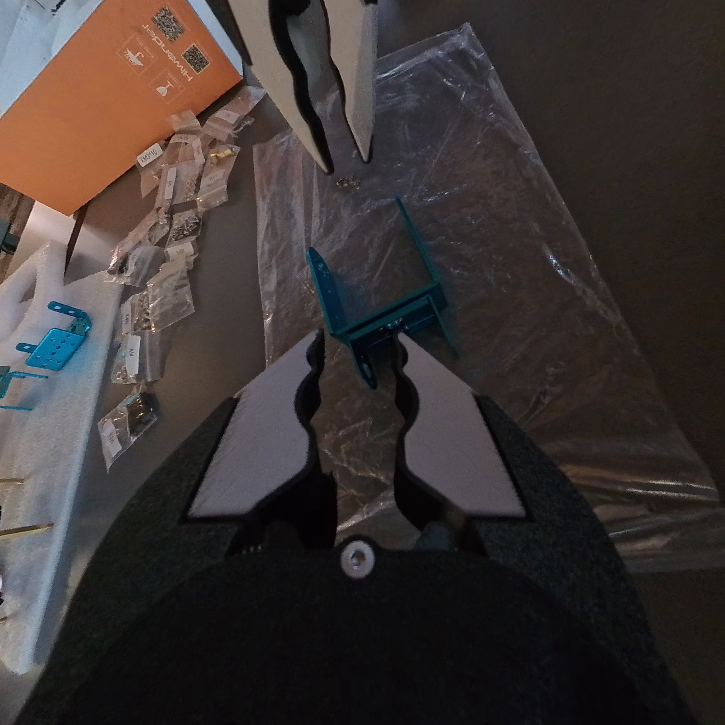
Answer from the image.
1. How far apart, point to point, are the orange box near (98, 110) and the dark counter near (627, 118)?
approx. 16.4 inches
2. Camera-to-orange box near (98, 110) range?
approx. 11.2 inches
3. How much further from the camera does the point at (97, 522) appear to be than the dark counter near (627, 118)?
approx. 3.1 inches
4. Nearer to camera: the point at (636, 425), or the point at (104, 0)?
the point at (636, 425)
